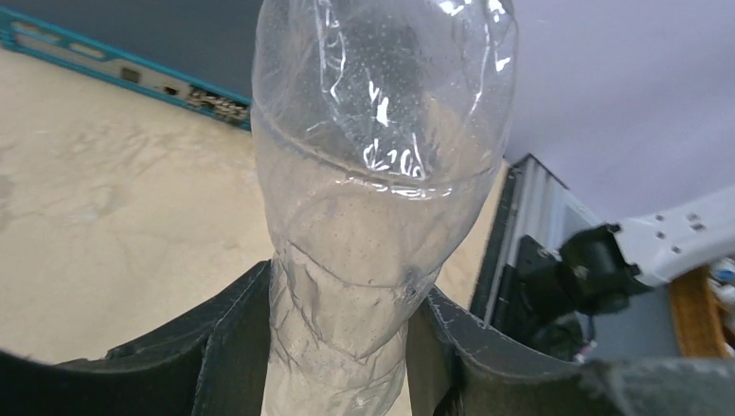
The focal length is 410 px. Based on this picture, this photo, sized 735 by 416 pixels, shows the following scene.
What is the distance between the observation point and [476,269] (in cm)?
52.7

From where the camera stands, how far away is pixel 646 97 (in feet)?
1.974

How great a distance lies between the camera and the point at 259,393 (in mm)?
116

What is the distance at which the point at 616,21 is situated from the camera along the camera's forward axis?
55.7cm

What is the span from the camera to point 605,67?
597mm

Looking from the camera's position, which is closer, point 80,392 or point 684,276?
point 80,392

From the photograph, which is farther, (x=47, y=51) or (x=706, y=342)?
(x=706, y=342)

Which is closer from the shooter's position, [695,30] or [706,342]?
[695,30]

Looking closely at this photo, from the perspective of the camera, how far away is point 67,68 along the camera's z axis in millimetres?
360

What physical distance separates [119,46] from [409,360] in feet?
1.227

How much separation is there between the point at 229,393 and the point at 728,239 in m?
0.457

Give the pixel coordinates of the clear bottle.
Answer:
[380,165]

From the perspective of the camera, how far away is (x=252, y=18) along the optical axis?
0.460m

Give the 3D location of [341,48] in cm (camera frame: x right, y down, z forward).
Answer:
(-0.6, -3.5, 8.9)

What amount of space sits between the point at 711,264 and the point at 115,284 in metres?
0.899

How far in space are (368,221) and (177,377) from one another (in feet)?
0.163

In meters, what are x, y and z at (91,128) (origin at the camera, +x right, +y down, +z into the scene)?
(-0.240, -0.069, 0.347)

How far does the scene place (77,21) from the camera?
33.8 cm
